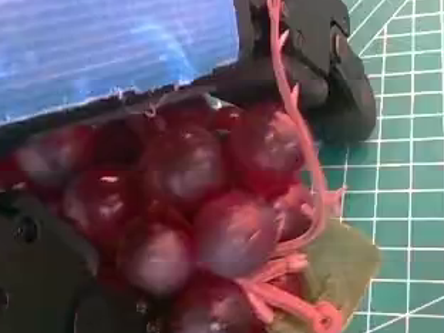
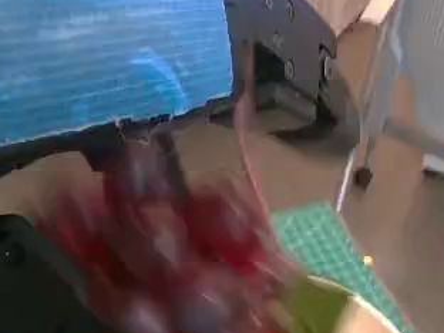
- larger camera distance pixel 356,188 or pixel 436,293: Pixel 356,188.
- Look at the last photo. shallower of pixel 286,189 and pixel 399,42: Pixel 399,42.
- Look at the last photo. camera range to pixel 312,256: 43 centimeters.
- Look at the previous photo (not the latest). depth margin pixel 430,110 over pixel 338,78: 3 centimeters.
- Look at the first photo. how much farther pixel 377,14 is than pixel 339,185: 5 centimeters.
